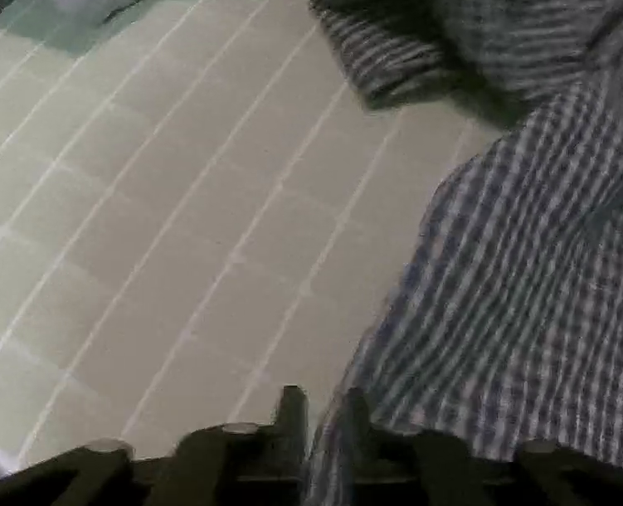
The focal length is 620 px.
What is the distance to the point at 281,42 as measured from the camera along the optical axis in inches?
13.83

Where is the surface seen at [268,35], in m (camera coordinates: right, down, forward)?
(-0.026, -0.129, 0.354)

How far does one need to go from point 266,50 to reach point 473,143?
13.0 cm

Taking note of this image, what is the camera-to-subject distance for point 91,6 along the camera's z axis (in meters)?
0.329

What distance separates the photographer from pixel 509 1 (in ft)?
1.044

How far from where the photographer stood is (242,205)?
11.96 inches

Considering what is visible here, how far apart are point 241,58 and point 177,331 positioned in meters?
0.163

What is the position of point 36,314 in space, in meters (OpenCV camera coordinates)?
(-0.130, 0.030, 0.274)

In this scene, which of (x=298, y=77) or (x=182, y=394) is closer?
(x=182, y=394)

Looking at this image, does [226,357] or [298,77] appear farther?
[298,77]

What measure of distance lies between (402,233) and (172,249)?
0.111 m

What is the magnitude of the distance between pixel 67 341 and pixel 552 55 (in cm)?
29.4

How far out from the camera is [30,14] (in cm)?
35.6

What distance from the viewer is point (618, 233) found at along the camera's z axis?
296mm

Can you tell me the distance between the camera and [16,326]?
0.888 ft

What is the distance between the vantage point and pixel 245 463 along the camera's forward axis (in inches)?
3.82

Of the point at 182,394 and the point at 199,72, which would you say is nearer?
the point at 182,394

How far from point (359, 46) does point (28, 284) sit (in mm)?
224

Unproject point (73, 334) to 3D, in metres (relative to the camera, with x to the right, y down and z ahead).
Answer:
(-0.109, 0.038, 0.271)

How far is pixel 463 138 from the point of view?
33.2 cm

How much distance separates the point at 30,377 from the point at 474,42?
283 mm
